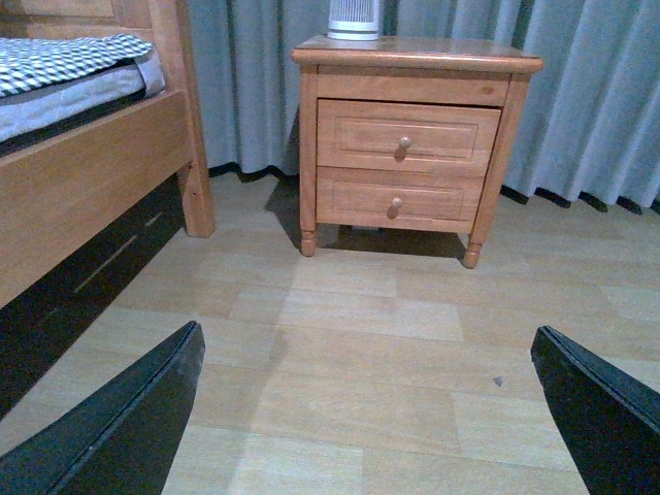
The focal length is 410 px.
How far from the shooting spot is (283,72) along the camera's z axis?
3.813 ft

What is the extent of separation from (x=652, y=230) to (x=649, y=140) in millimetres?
269

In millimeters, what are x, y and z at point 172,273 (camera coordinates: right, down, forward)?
(-368, 48, 963)

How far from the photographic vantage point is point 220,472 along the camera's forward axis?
1.876 feet

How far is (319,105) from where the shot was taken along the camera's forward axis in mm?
846

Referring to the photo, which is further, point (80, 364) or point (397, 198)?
point (397, 198)

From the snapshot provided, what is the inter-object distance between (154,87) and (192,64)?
12.6cm

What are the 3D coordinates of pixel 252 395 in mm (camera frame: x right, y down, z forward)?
(-129, 237, 685)

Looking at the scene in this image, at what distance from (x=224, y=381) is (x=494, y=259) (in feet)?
2.419

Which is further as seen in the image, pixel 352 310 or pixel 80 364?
pixel 352 310

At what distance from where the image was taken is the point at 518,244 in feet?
3.739

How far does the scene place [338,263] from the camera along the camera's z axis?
3.387 ft

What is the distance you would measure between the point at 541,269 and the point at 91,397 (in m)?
1.125

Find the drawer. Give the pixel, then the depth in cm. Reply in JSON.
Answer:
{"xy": [407, 137], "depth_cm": 86.1}

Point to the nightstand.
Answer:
[413, 54]

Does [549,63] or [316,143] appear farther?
[549,63]

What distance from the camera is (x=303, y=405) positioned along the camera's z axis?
670mm

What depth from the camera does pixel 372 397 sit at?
687mm

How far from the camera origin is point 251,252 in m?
1.065
